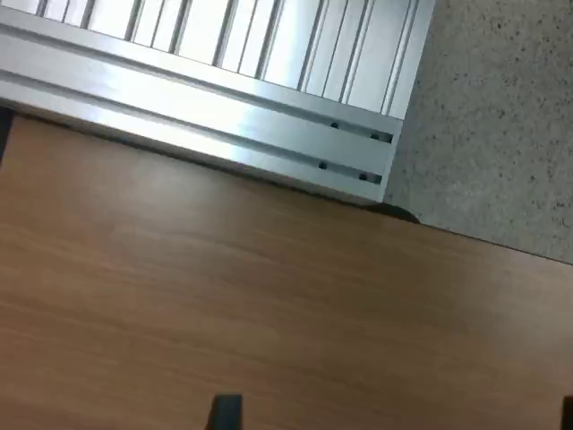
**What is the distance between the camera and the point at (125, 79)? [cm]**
36.7 centimetres.

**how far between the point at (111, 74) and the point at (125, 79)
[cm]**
1.0 centimetres.

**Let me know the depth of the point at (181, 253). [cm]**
42.9 centimetres.

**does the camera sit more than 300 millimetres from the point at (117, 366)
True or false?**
True.

